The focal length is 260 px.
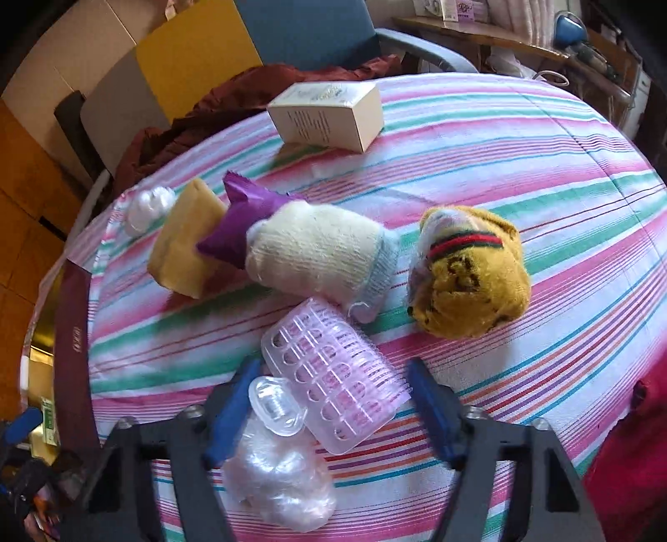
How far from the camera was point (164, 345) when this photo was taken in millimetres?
171

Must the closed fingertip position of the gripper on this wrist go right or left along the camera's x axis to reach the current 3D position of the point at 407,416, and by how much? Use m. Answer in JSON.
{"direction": "right", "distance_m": 0.037}

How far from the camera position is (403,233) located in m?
0.162

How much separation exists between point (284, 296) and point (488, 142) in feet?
0.754

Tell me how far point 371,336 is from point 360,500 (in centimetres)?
9.2

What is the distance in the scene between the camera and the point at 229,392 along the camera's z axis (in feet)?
0.287

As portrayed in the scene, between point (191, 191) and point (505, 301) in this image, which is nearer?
point (505, 301)

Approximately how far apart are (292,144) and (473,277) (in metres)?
0.230

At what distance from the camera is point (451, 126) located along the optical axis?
7.78 inches

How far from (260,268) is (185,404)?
0.376ft

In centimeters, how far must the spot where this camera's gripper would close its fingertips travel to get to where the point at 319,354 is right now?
2.7

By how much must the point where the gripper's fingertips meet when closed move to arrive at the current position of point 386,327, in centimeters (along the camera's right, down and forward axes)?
(2.9, -1.7, 1.0)

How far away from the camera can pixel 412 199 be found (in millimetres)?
172

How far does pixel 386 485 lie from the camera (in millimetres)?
101

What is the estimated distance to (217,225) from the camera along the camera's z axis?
146mm

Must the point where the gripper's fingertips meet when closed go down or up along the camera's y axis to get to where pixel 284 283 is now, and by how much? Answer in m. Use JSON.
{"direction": "up", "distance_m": 0.041}

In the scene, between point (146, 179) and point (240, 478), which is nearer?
point (240, 478)

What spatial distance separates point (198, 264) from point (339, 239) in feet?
0.333

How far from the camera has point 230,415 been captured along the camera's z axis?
0.079 m

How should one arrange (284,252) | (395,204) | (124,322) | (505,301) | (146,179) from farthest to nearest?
(146,179) > (124,322) > (395,204) > (284,252) > (505,301)

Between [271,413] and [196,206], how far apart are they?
0.444 ft

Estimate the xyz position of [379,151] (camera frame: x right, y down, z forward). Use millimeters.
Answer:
(42, -124, 200)

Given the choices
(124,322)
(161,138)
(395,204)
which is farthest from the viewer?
(161,138)

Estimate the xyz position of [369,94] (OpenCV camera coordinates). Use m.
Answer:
(0.033, -0.170, 0.171)

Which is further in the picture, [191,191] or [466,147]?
[466,147]

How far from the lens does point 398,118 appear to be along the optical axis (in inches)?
8.58

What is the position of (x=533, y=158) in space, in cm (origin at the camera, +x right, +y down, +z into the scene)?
(18.9, -12.6, 16.1)
